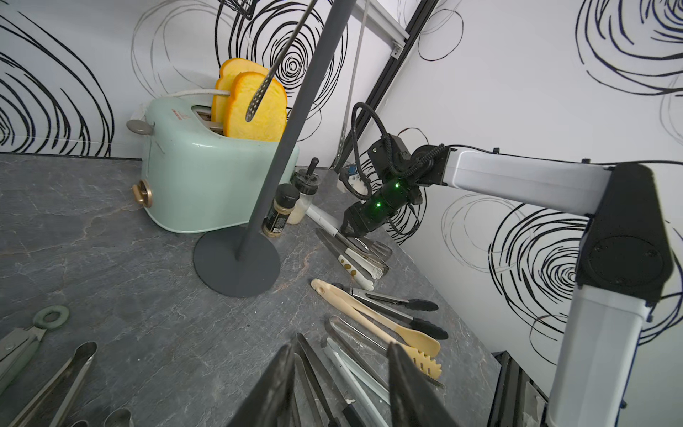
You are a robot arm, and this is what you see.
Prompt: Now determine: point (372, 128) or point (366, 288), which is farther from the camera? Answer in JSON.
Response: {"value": "point (372, 128)"}

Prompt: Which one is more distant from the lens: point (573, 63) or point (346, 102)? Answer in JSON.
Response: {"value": "point (346, 102)"}

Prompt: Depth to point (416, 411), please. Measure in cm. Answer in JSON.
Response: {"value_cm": 6.1}

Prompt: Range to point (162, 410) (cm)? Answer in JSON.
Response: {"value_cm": 24.4}

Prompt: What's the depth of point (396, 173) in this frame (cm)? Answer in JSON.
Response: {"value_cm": 44.0}

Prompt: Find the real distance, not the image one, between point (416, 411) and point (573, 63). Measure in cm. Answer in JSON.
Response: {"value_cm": 71.5}

